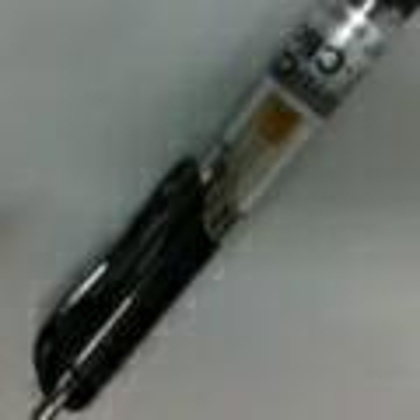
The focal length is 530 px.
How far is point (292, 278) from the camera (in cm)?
10.0
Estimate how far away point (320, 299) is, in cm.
10.1
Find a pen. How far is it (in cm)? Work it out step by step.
Pixel: (96, 327)
Edge pixels: (175, 166), (239, 220)
Span in pixels = √((239 - 175)² + (220 - 166)²) = 84 px
Physical span ≈ 1.4 cm
Distance from the camera = focal length × physical span / span in pixels = 530 × 1.4 / 84 = 8.8 cm
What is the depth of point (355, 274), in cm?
10.0
